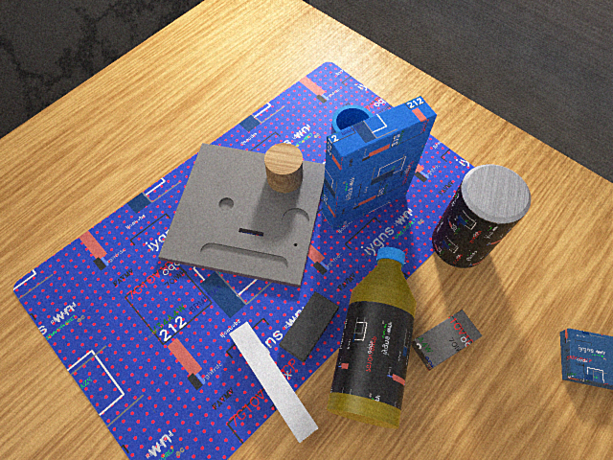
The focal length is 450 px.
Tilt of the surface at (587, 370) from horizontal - 0°
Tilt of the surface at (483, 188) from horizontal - 0°
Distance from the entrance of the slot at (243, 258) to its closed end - 0.3 cm
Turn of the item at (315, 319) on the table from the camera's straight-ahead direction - 33°
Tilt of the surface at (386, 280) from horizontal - 32°
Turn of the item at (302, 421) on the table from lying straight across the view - 54°
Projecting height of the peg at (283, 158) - 4.1 cm
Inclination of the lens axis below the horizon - 64°
